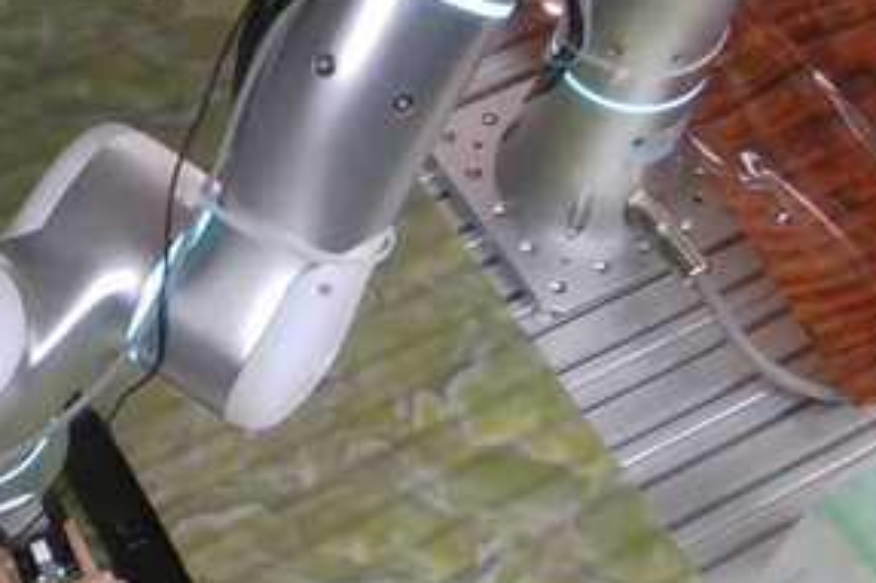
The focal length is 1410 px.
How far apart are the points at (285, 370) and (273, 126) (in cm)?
11.5
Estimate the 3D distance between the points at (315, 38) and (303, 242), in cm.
9.2
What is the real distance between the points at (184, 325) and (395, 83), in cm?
15.3
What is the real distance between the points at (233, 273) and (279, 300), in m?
0.025
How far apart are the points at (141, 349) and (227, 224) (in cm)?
8.1
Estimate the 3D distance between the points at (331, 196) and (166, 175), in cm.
9.9
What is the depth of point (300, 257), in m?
0.646
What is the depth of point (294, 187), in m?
0.631
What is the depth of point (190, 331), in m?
0.670
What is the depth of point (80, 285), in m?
0.653
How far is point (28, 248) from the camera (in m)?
0.650
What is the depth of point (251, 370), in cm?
66.7
